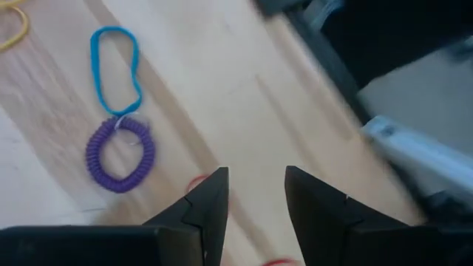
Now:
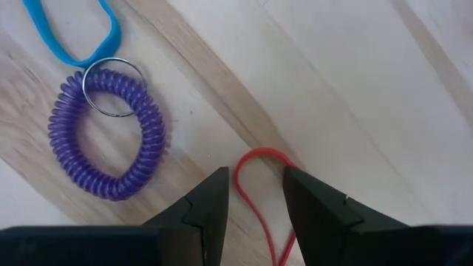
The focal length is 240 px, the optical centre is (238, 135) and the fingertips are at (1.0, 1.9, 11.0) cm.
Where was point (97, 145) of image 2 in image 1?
[110, 160]
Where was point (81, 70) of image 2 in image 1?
[116, 117]
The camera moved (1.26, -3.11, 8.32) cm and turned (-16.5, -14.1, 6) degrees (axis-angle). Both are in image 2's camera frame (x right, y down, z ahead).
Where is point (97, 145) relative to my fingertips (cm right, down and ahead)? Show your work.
Same point in image 1: (110, 160)
Lens distortion: small
Corrected for the turn = (110, 160) rotated by (16.5, 14.1, -6) degrees = (178, 100)
Disparity in x = 178 - 97 = 81 px
Pixels from centre = 178 - 238 = -60 px
Depth = (focal length * move right - pixels from centre * move ahead) / disparity = (240 * 1.26 - (-60) * 8.32) / 81 = (302.4 - (-499.2)) / 81 = 801.6 / 81 = 9.9 cm
Right of the camera = (x - centre x) * depth / focal length = (97 - 238) * 9.9 / 240 = -5.8 cm
Down from the camera = (y - centre y) * depth / focal length = (145 - 135) * 9.9 / 240 = 0.4 cm
From the fingertips = (right, down, depth) - fingertips = (-5.8, 0.4, 9.9) - (1.0, 1.9, 11.0) = (-6.8, -1.5, -1.1) cm
Would the fingertips close on that exact spot? no
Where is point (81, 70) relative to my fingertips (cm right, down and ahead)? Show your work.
Same point in image 1: (116, 117)
Lens distortion: small
Corrected for the turn = (116, 117) rotated by (16.5, 14.1, -6) degrees = (174, 59)
Disparity in x = 174 - 81 = 93 px
Pixels from centre = 174 - 238 = -64 px
Depth = (focal length * move right - pixels from centre * move ahead) / disparity = (240 * 1.26 - (-64) * 8.32) / 93 = (302.4 - (-532.48)) / 93 = 834.88 / 93 = 9.0 cm
Right of the camera = (x - centre x) * depth / focal length = (81 - 238) * 9.0 / 240 = -5.9 cm
Down from the camera = (y - centre y) * depth / focal length = (70 - 135) * 9.0 / 240 = -2.4 cm
From the fingertips = (right, down, depth) - fingertips = (-5.9, -2.4, 9.0) - (1.0, 1.9, 11.0) = (-6.9, -4.3, -2.0) cm
Would the fingertips close on that exact spot? no
